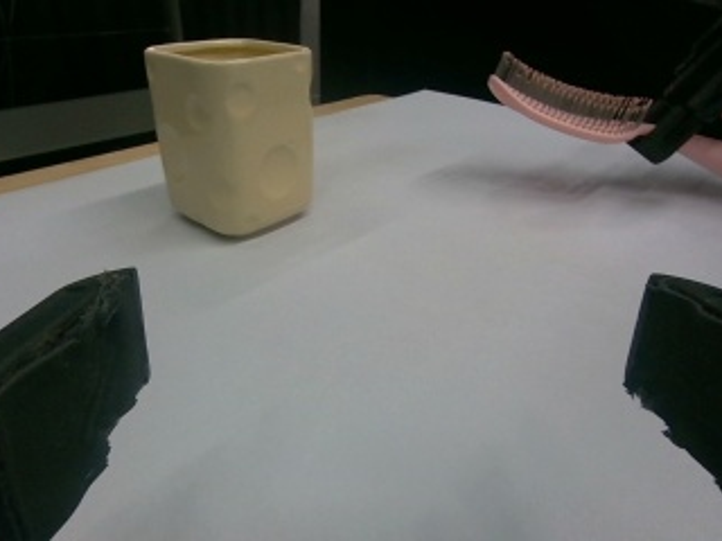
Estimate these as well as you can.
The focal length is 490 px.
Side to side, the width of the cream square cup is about 97 mm.
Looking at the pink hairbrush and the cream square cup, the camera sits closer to the cream square cup.
